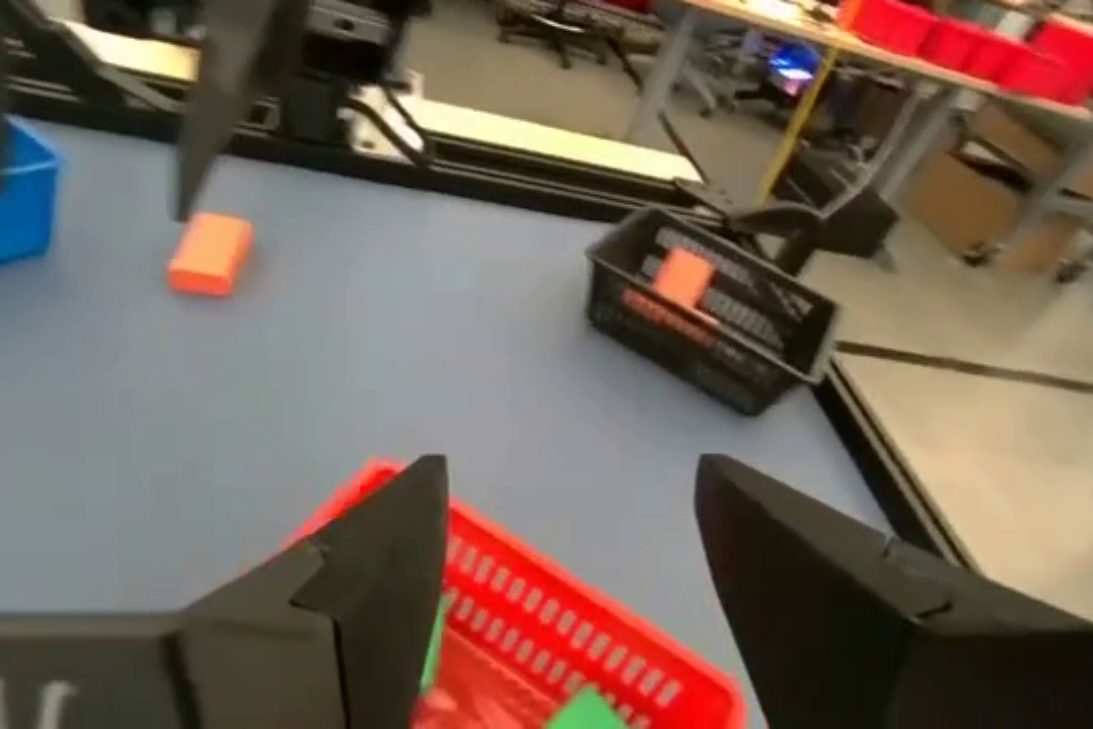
**Question:** Tell me how wide the block at 215,244 is. In cm, please. No need to be exact.
**Answer:** 4 centimeters

